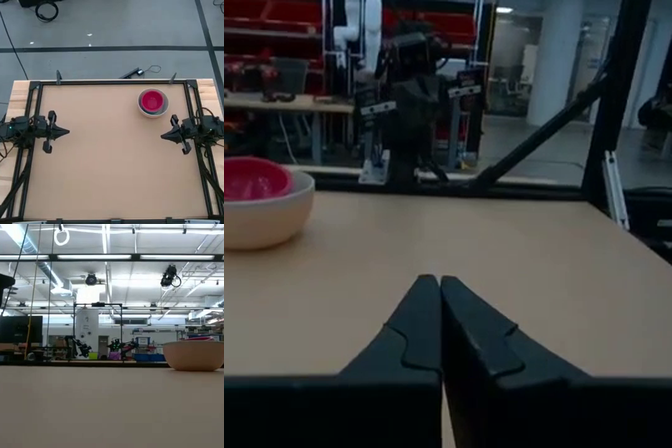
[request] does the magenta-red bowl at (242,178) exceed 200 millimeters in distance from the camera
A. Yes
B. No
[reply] A.
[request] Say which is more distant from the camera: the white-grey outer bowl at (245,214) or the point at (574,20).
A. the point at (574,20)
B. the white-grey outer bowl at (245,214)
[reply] A.
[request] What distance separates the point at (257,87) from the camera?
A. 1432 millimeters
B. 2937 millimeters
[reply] B.
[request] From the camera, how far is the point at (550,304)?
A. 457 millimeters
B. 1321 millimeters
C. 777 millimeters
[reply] A.
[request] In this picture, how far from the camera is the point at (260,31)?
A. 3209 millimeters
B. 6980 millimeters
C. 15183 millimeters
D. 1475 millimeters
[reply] A.
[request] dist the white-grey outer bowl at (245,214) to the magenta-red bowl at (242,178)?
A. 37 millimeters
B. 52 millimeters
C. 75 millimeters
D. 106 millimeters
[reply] D.
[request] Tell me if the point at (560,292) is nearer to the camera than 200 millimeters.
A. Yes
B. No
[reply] B.
